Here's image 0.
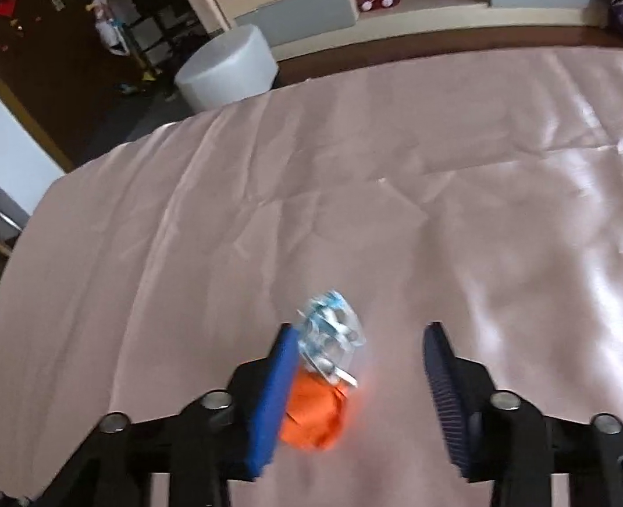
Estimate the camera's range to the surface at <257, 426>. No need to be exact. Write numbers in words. Eight centimetres
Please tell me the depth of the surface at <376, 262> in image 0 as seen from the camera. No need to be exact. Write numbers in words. Twenty centimetres
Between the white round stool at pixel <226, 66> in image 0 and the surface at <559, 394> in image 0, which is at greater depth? The white round stool at pixel <226, 66> in image 0
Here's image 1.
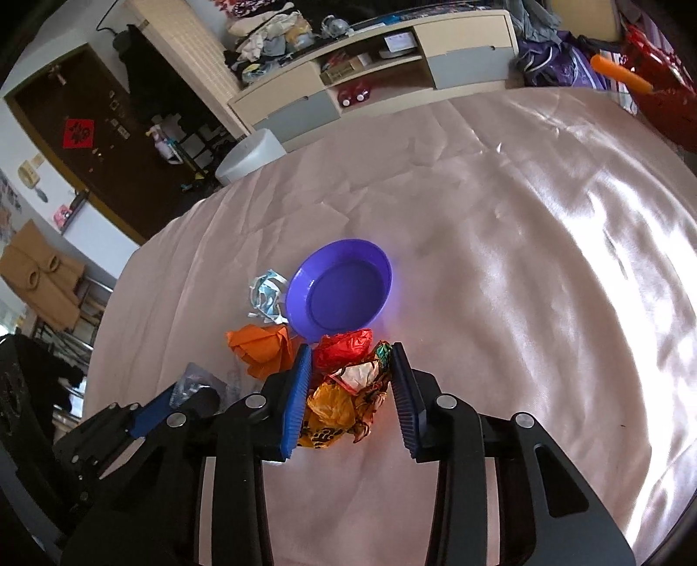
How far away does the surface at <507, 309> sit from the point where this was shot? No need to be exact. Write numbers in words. Thirteen centimetres
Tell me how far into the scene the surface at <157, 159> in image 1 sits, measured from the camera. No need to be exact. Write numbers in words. One hundred seventy-three centimetres
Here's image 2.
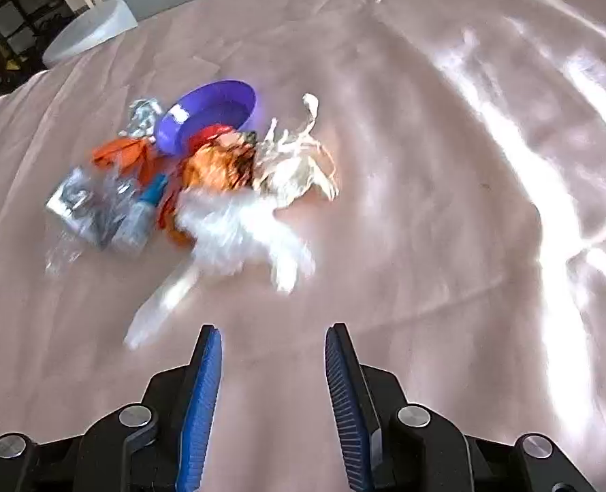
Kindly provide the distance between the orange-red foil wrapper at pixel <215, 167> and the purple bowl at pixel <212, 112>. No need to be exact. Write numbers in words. Ten centimetres
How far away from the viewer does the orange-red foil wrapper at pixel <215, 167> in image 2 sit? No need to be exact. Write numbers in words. Twenty-one centimetres
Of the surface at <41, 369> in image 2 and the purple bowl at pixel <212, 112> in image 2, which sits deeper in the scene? The purple bowl at pixel <212, 112> in image 2
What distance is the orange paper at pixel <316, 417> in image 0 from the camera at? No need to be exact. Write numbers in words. Fourteen centimetres
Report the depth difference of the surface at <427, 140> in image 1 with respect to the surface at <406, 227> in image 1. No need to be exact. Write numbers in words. Five centimetres
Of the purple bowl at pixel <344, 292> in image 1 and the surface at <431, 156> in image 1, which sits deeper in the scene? The surface at <431, 156> in image 1
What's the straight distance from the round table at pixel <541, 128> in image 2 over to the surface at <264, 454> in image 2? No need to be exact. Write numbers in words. Twenty-two centimetres
